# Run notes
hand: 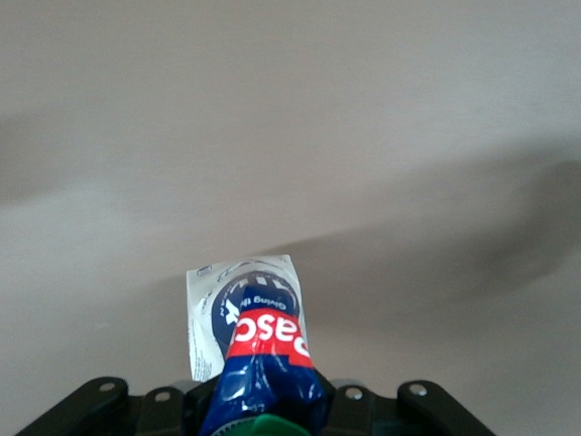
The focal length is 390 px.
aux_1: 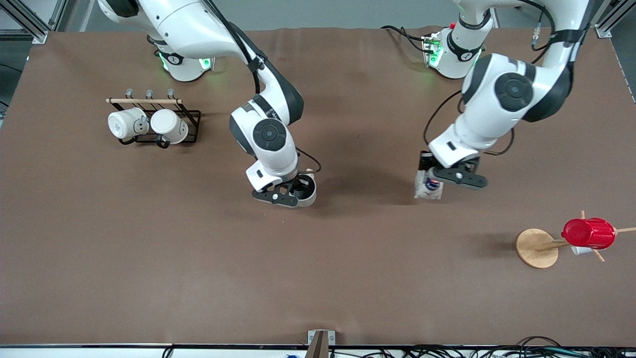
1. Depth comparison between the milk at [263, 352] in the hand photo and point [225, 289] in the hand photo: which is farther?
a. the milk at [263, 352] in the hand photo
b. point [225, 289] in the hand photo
b
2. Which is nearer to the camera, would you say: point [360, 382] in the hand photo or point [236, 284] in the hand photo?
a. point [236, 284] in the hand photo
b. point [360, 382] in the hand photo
a
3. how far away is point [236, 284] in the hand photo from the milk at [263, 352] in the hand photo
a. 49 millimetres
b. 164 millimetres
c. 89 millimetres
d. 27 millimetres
a
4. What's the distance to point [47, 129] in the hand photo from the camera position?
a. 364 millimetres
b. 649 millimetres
a
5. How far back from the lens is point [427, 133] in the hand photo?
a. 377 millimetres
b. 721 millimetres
a
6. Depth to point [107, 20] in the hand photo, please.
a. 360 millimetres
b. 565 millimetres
a
